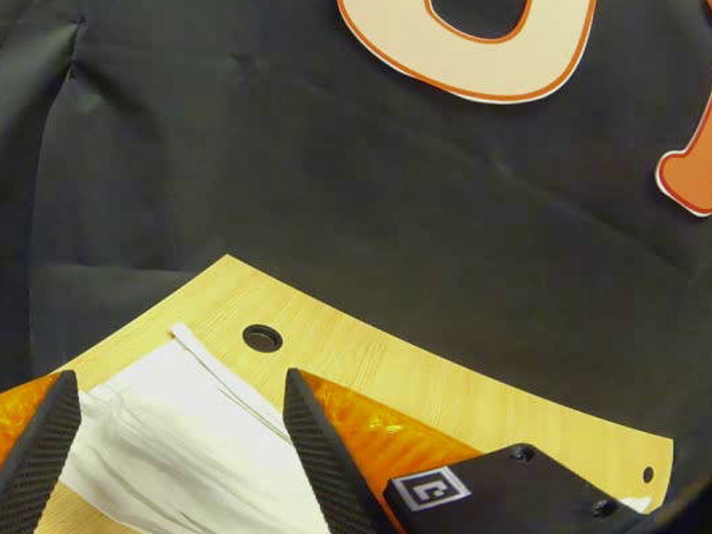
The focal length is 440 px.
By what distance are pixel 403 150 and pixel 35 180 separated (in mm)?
424

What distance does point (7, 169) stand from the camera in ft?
1.195

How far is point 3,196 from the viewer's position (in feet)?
1.239

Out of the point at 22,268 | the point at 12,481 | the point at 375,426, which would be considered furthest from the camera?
the point at 22,268

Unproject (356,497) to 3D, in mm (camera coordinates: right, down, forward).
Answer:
(7, 63, 92)

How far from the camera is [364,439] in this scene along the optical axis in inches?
4.59

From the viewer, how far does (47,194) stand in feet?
1.335

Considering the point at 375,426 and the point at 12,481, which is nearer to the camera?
the point at 12,481

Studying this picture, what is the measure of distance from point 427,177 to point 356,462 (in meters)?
0.302

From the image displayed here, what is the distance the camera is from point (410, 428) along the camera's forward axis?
122mm

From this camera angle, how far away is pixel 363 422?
0.124m

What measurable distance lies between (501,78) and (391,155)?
0.407 ft

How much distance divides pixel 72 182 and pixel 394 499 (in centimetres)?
49.0

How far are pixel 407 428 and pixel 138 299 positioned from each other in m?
0.488

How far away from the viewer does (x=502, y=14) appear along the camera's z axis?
266 millimetres

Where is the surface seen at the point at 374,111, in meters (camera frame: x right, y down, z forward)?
(0.022, -0.146, 0.346)

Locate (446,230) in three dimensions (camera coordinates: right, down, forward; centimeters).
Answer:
(8.4, -3.4, 38.9)

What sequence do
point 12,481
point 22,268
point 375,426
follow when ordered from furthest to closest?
point 22,268 → point 375,426 → point 12,481

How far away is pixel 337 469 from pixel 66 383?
0.312 feet

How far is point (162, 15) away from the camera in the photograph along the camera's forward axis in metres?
0.310

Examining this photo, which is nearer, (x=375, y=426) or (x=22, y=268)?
(x=375, y=426)

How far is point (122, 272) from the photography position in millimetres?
483

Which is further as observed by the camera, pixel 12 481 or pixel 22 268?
pixel 22 268
